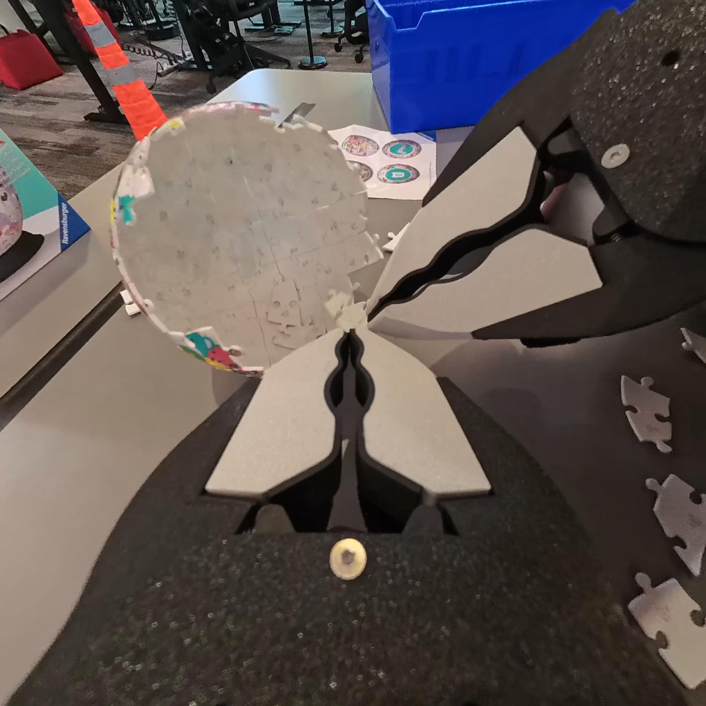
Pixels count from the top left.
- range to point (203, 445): 0.073 m
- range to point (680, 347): 0.192 m
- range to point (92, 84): 1.892 m
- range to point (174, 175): 0.114 m
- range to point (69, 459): 0.178 m
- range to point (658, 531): 0.142 m
